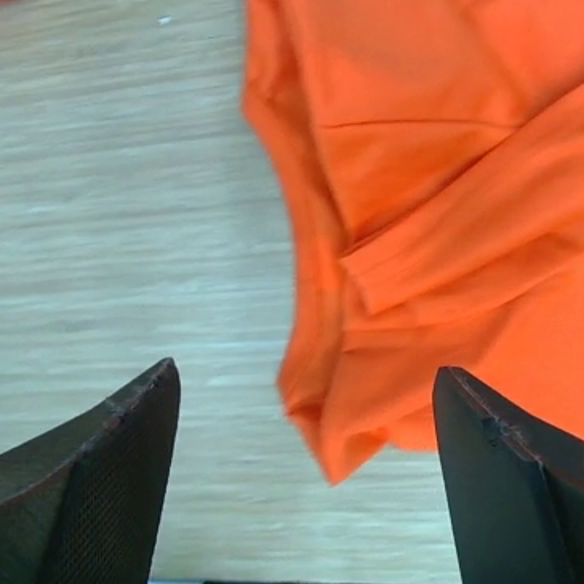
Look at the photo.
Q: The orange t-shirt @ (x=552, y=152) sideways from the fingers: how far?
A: Right 10.3 cm
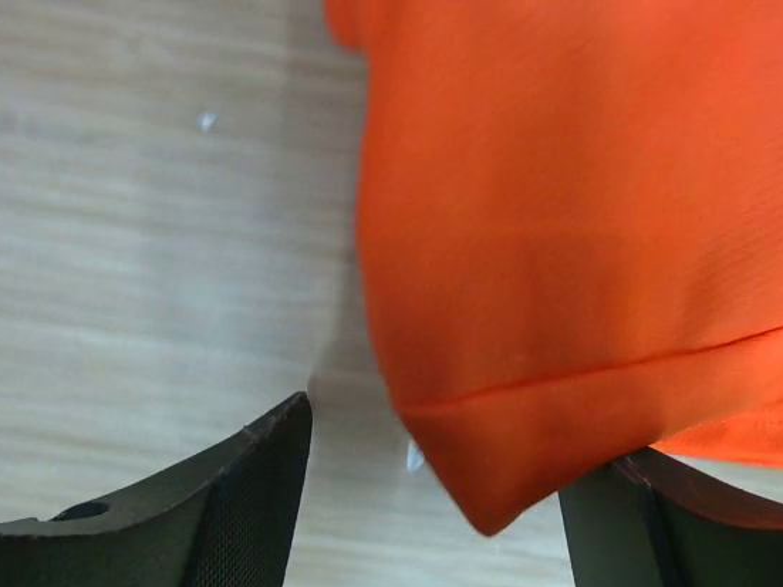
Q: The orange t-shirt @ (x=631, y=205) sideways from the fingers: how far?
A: Right 4.6 cm
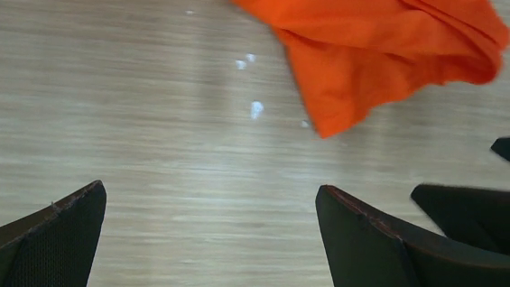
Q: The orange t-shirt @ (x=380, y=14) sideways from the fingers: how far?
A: Right 13.5 cm
